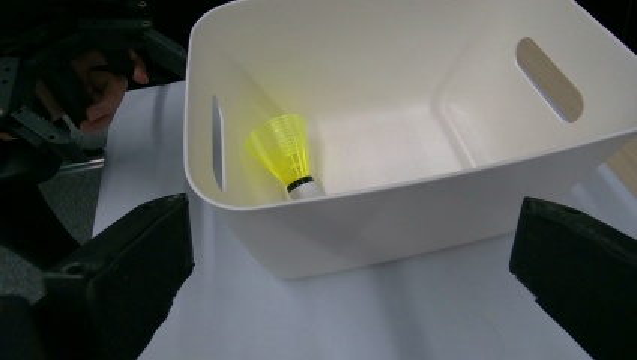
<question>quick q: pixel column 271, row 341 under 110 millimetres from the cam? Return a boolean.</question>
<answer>false</answer>
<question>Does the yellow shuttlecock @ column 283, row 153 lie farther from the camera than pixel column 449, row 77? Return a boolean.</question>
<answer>false</answer>
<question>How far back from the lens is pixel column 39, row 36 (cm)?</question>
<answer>around 21.9 centimetres</answer>
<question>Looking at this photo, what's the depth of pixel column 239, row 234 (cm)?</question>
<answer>around 18.6 centimetres</answer>
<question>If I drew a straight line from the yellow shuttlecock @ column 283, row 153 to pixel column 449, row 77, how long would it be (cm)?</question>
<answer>around 19.6 centimetres</answer>
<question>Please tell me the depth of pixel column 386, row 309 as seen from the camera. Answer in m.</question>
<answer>around 0.262 metres</answer>
